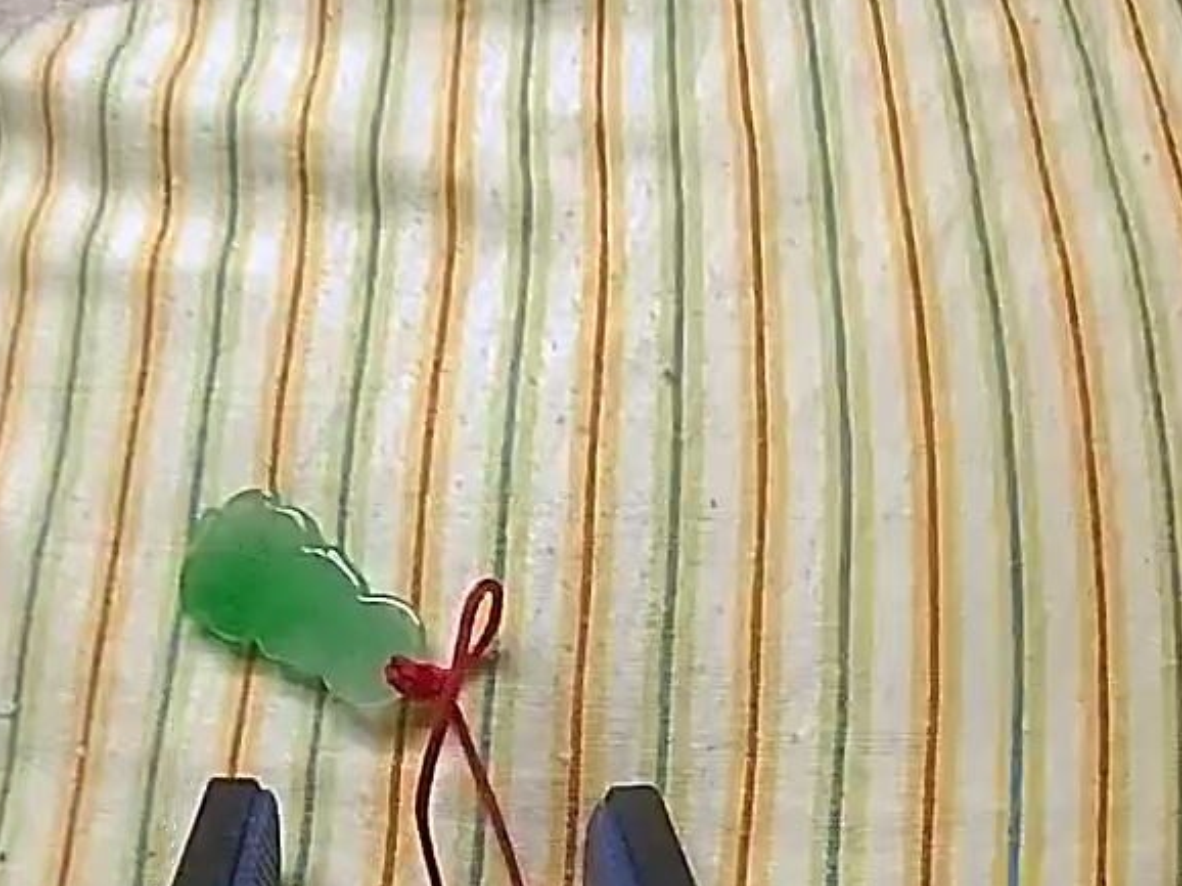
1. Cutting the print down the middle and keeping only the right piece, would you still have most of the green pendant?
no
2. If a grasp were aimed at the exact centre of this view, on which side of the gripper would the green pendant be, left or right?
left
